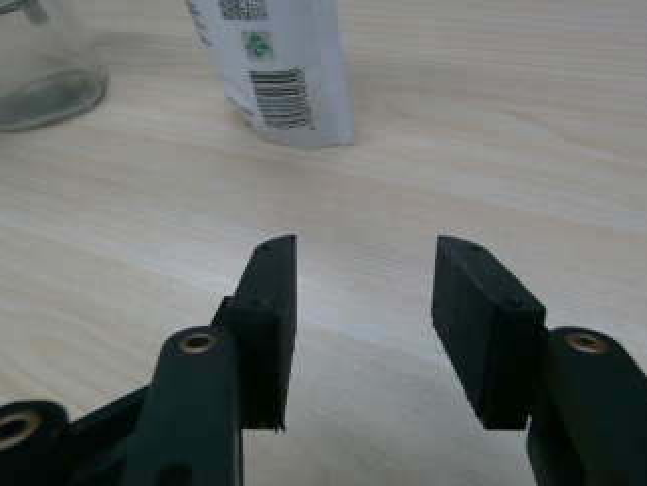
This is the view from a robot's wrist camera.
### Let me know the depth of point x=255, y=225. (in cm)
19.8 centimetres

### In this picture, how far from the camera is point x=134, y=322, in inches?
6.8 inches

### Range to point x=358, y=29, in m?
0.308 metres

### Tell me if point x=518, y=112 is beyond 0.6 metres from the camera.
no

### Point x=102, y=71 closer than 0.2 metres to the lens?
no

